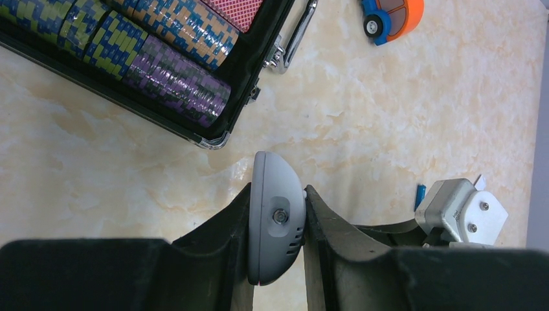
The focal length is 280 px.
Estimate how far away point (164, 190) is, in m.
0.23
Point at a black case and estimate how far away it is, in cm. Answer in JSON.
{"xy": [241, 67], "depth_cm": 23.0}
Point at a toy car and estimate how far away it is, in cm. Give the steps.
Pixel: (393, 15)
Edges: (364, 22), (419, 22)
Apparent size = 419 − 364 = 55 px
Real size ≈ 6.3 cm
Depth = focal length × real size ÷ apparent size = 280 × 6.3 ÷ 55 = 32.1 cm
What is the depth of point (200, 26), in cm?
19.9
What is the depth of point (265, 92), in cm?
28.2
